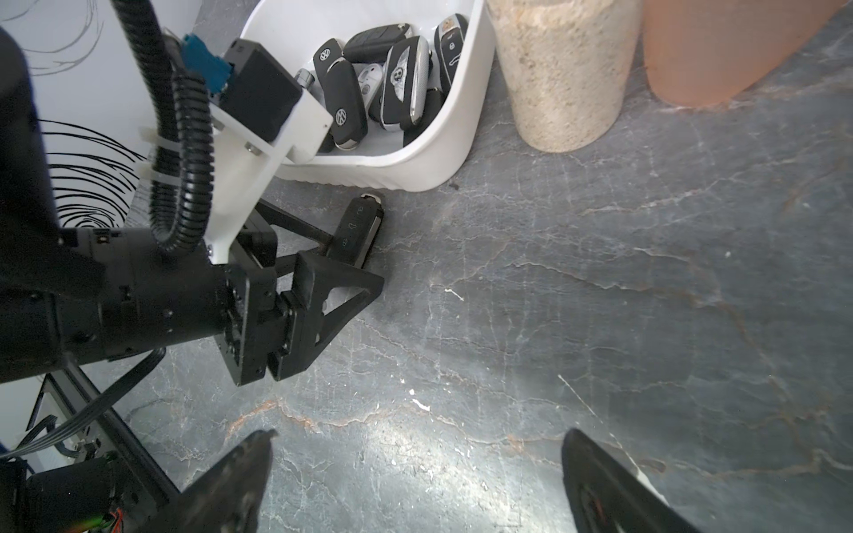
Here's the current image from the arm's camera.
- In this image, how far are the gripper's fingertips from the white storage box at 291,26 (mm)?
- About 362mm
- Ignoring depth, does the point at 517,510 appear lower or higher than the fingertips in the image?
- Lower
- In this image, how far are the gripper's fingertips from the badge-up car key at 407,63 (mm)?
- About 234mm
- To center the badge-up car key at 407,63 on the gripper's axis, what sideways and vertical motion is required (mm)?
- 10mm to the left; 115mm up
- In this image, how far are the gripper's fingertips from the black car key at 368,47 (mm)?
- About 290mm
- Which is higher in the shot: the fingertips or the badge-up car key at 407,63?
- The badge-up car key at 407,63
